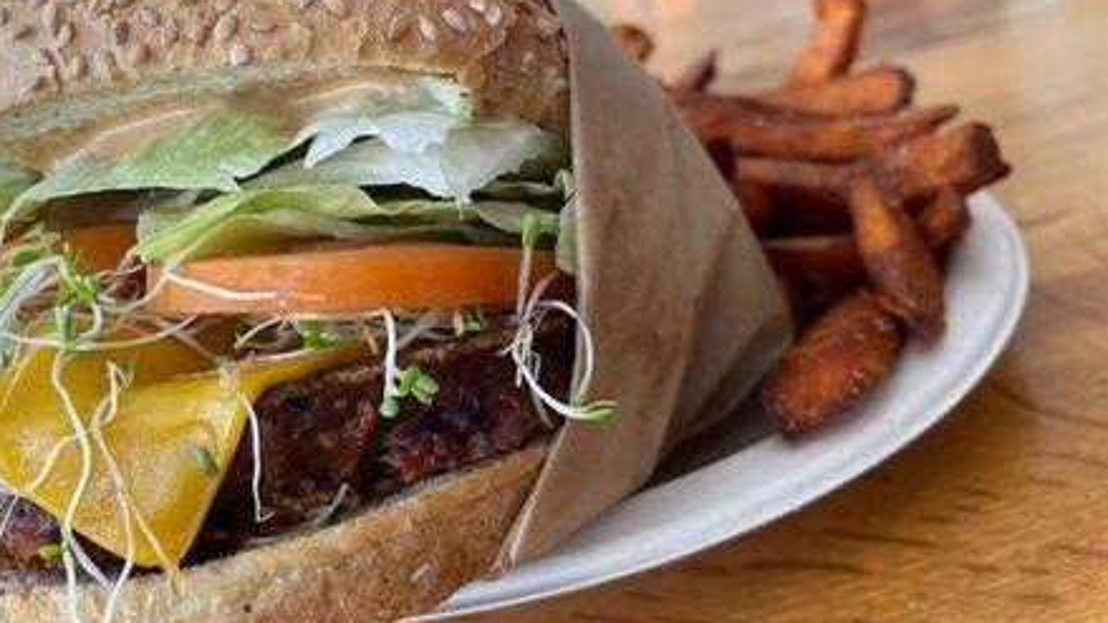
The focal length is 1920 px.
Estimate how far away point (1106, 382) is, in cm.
34.8
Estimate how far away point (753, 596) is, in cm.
32.3
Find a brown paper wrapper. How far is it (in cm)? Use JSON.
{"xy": [647, 288], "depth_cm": 34.2}
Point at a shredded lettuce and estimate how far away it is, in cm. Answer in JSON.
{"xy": [266, 139], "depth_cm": 33.0}
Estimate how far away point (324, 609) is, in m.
0.31
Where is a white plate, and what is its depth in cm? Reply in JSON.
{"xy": [781, 462], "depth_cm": 32.9}
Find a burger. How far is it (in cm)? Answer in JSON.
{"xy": [218, 283], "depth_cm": 32.1}
